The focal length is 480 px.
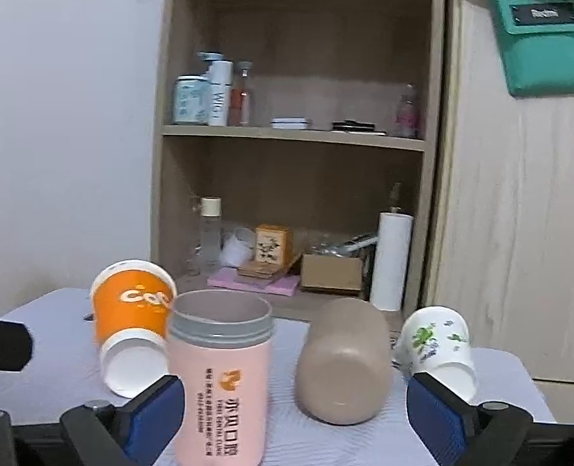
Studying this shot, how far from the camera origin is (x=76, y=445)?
0.238 feet

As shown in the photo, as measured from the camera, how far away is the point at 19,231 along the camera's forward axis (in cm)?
136.5

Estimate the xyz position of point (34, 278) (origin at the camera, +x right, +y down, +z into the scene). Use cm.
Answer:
(-80.3, 13.1, 138.4)

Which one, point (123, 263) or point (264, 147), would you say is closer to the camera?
point (123, 263)

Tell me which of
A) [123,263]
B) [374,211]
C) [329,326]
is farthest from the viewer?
[374,211]

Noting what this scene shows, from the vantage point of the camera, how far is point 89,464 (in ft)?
0.22

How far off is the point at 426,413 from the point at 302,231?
100.7 centimetres

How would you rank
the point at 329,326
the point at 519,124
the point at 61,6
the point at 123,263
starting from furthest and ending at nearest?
the point at 61,6
the point at 519,124
the point at 123,263
the point at 329,326

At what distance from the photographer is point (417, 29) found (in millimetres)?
978

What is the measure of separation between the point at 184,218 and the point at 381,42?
57.7 centimetres

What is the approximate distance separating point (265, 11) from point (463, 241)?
70.4 centimetres

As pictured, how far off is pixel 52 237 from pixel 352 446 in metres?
1.27

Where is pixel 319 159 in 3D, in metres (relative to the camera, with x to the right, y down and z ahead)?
(0.072, -0.166, 1.082)

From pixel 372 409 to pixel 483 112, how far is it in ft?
1.69

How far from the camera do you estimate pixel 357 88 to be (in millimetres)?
1040

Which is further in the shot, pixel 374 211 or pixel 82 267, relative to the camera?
pixel 82 267

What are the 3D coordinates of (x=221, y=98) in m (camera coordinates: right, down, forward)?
(-0.121, -0.251, 0.872)

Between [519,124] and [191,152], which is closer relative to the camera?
[519,124]

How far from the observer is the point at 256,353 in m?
0.26

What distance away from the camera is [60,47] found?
1242 millimetres

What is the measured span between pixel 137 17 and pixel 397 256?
936 mm

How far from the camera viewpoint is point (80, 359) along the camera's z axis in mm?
424

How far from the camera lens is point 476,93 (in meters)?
0.68
